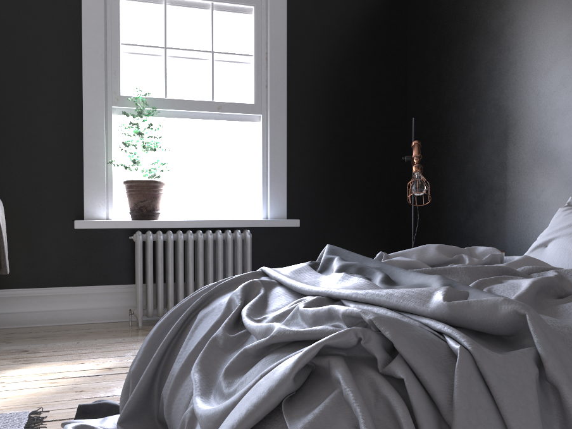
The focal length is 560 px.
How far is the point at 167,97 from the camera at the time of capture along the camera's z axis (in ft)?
16.6

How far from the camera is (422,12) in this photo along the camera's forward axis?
5.71 m

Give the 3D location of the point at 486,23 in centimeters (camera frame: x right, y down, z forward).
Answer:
(168, -160, 480)

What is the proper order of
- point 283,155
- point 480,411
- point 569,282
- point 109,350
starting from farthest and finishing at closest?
point 283,155 > point 109,350 > point 569,282 > point 480,411

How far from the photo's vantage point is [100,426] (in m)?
2.41

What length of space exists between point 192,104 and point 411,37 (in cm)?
244

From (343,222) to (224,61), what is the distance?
6.45ft

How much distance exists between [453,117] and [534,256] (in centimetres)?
231

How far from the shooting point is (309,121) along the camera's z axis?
18.4 feet

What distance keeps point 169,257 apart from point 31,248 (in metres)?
1.19

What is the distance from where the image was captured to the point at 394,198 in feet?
19.4

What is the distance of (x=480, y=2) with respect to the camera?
4.87 metres

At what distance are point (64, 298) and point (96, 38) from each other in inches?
88.9

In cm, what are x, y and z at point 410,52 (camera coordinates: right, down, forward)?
(129, -169, 592)

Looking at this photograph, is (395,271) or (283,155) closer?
(395,271)

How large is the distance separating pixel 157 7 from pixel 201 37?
1.48 ft

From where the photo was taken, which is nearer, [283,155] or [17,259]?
[17,259]

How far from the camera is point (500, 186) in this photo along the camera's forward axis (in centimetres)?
462

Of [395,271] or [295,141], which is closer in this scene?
[395,271]

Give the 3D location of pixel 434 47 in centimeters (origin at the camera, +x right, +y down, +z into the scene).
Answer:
(144, -162, 551)

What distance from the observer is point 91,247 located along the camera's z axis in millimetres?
4926

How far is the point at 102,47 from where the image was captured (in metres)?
4.82

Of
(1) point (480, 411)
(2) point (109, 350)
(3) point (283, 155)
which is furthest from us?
(3) point (283, 155)
